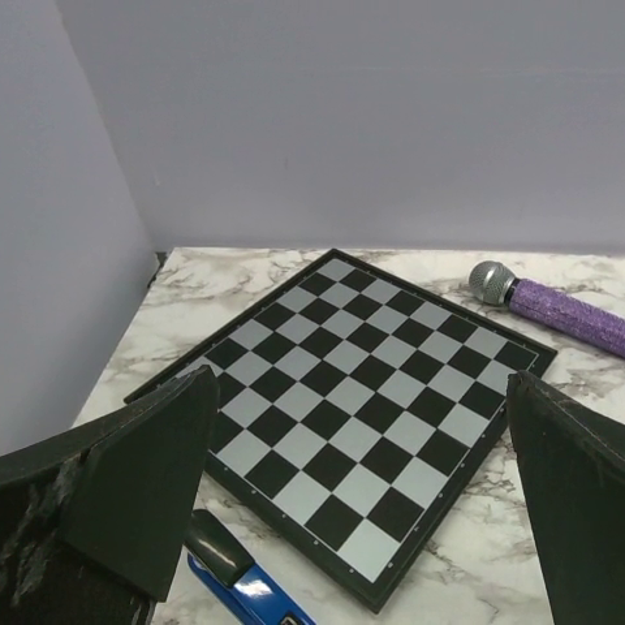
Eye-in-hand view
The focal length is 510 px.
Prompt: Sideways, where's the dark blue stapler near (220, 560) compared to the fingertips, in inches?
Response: Left: 4.2 inches.

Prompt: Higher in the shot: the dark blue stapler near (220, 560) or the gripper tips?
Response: The gripper tips.

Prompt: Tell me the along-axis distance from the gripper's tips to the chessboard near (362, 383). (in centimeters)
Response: Around 19.8 centimeters.

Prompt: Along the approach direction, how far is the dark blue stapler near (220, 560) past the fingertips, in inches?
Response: Around 0.7 inches.

